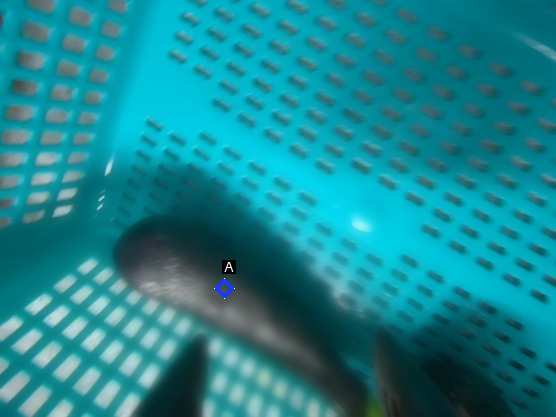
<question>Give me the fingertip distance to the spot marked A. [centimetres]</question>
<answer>approx. 5.7 cm</answer>
